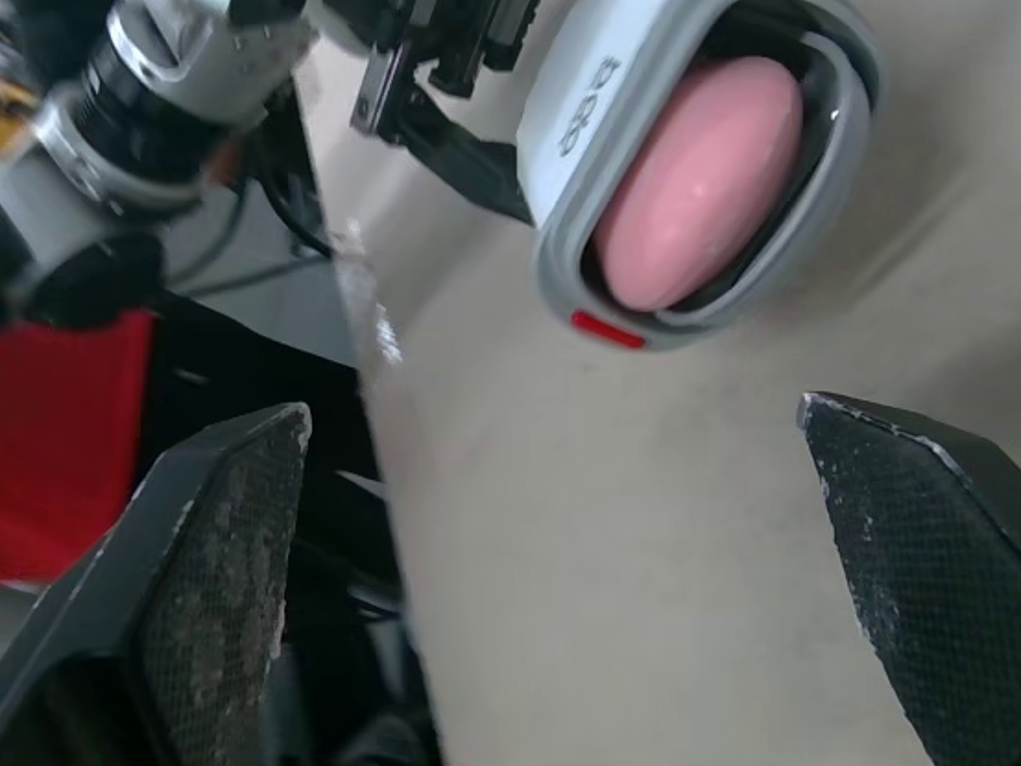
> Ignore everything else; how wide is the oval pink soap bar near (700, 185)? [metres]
0.024 m
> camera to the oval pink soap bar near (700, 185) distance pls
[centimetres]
12.0 cm
